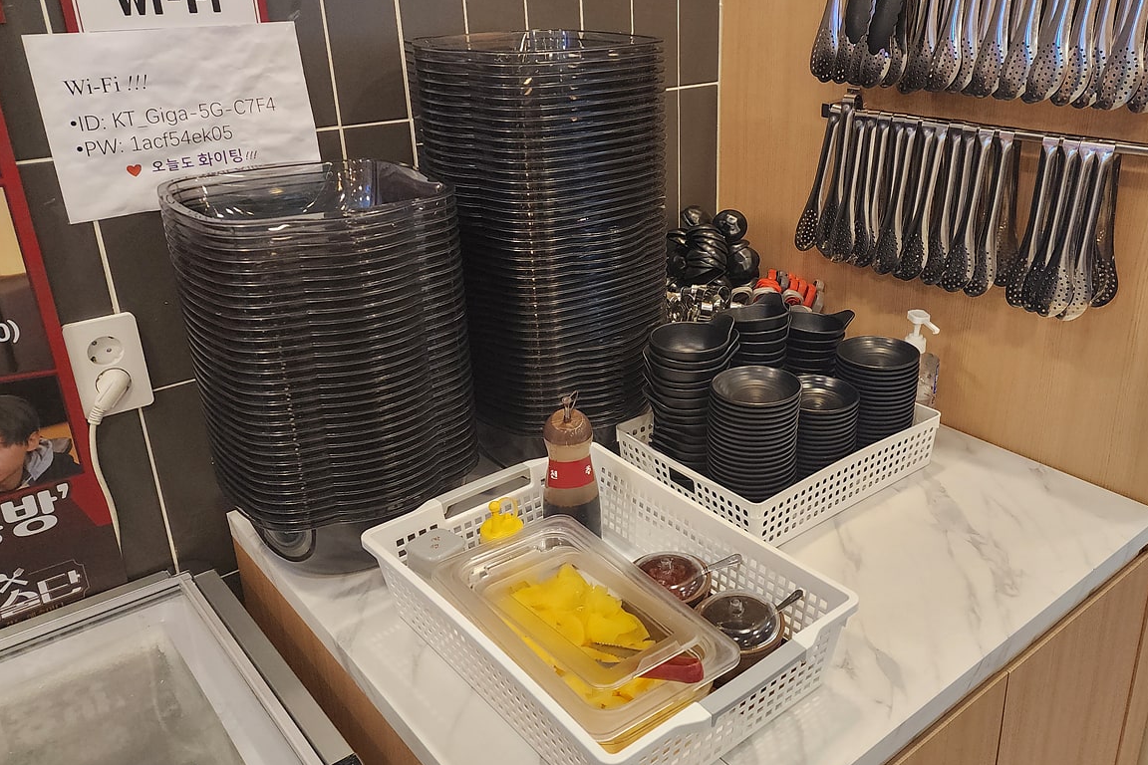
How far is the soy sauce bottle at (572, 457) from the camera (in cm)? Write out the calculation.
Opposite edges: (574, 394), (580, 524)
Real size: about 16.4 cm
Size in the image = sqrt((580 - 574)^2 + (524 - 394)^2) = 130 px
Focal length: about 950 px
Depth = focal length * real size / size in the image = 950 * 16.4 / 130 = 119.8 cm
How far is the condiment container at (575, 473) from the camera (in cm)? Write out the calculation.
Opposite edges: (575, 393), (584, 526)
Real size: about 16.8 cm
Size in the image = sqrt((584 - 575)^2 + (526 - 393)^2) = 133 px
Depth = focal length * real size / size in the image = 950 * 16.8 / 133 = 120.0 cm
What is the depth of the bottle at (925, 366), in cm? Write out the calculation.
Opposite edges: (922, 309), (921, 404)
Real size: about 14.7 cm
Size in the image = sqrt((922 - 921)^2 + (404 - 309)^2) = 95 px
Depth = focal length * real size / size in the image = 950 * 14.7 / 95 = 147.0 cm
